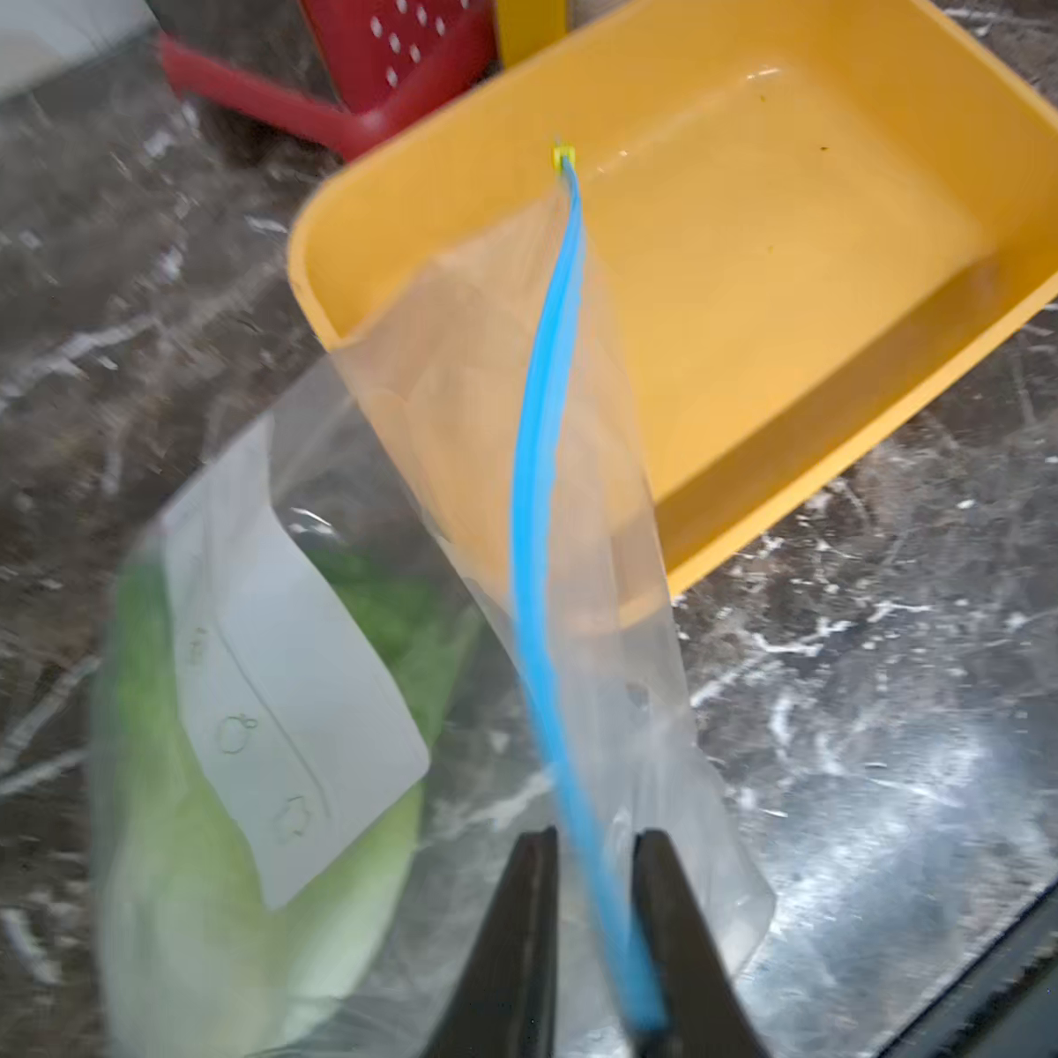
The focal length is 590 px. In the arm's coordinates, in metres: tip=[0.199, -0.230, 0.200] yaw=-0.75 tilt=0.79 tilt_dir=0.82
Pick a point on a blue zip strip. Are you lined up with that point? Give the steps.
Blue zip strip: at (623, 931)
Spot straight below the gripper: (590, 862)
Gap right in the picture ~ 0.004 m
Gap up in the picture ~ -0.004 m
Picture right, in the arm's axes = (cos(yaw), sin(yaw)) = (cos(-0.75), sin(-0.75)) = (0.732, -0.682)
Picture up, in the arm's axes = (-sin(yaw), cos(yaw)) = (0.682, 0.732)
Move = gap right * picture right + gap up * picture up = 0.004 * (0.732, -0.682) + (-0.004) * (0.682, 0.732) = (0.000, -0.006) m
Target = tip + move = (0.199, -0.230) + (0.000, -0.006) = (0.199, -0.236) m
Distance to move = sqrt(0.000**2 + (-0.006)**2) = 0.006 m
Lined up (within 0.02 m)? 0.006 < 0.02, so yes
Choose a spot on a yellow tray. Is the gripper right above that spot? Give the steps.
Yellow tray: at (846, 200)
Spot straight below the gripper: (590, 862)
Gap right in the picture ~ 0.159 m
Gap up in the picture ~ 0.313 m
Picture right, in the arm's axes = (cos(yaw), sin(yaw)) = (cos(-0.75), sin(-0.75)) = (0.732, -0.682)
Picture up, in the arm's axes = (-sin(yaw), cos(yaw)) = (0.682, 0.732)
Move = gap right * picture right + gap up * picture up = 0.159 * (0.732, -0.682) + 0.313 * (0.682, 0.732) = (0.330, 0.121) m
Target = tip + move = (0.199, -0.230) + (0.330, 0.121) = (0.529, -0.109) m
Distance to move = sqrt(0.330**2 + 0.121**2) = 0.351 m
Lined up (within 0.02 m)? 0.351 >= 0.02, so no
